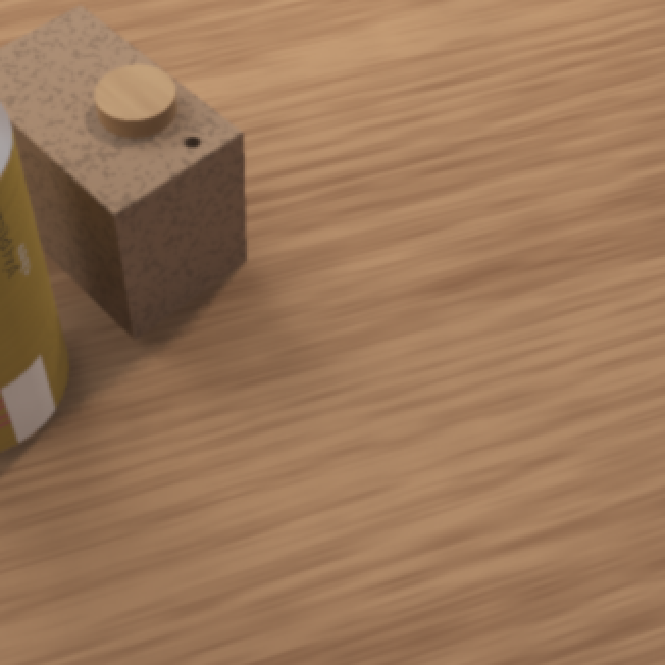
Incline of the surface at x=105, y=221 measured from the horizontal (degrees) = 89
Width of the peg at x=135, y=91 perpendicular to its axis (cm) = 2.7
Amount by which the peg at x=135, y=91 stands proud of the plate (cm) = 0.8
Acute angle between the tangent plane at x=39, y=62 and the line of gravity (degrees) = 90
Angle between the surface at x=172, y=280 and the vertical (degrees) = 0
